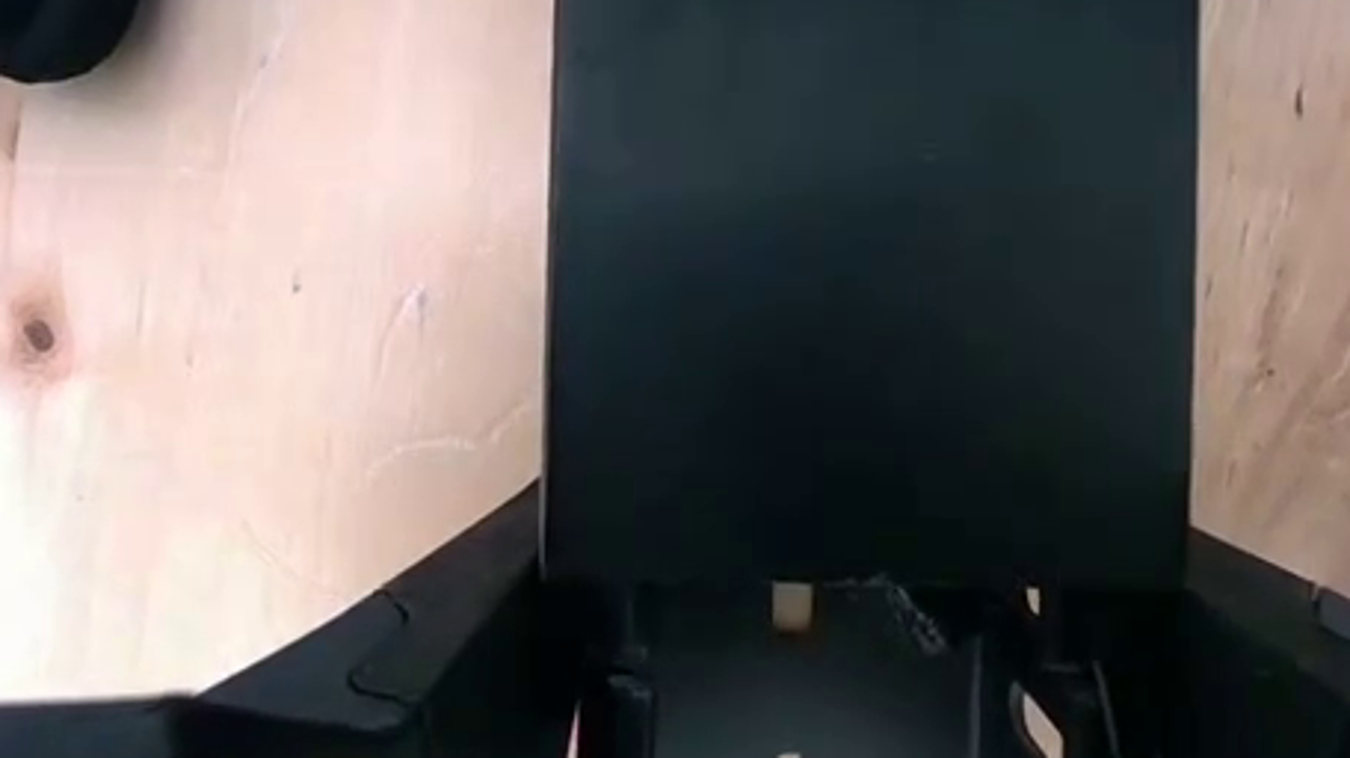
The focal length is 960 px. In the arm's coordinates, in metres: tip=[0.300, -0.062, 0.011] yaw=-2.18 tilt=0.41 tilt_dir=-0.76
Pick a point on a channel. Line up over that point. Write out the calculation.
Channel: pixel (877, 193)
Where the gripper would land: (824, 517)
Error right in the image ≈ -0.001 m
Error up in the image ≈ 0.030 m
Image right, in the arm's axes = (cos(yaw), sin(yaw)) = (cos(-2.18), sin(-2.18)) = (-0.572, -0.820)
Image up, in the arm's axes = (-sin(yaw), cos(yaw)) = (0.820, -0.572)
Move = error right × image right + error up × image up = -0.001 × (-0.572, -0.820) + 0.030 × (0.820, -0.572) = (0.025, -0.016) m
Goal = tip + move = (0.300, -0.062) + (0.025, -0.016) = (0.325, -0.078) m
Distance to move = √(0.025² + (-0.016)²) = 0.030 m
Already lined up (within 0.02 m)? 0.030 ≥ 0.02, so no
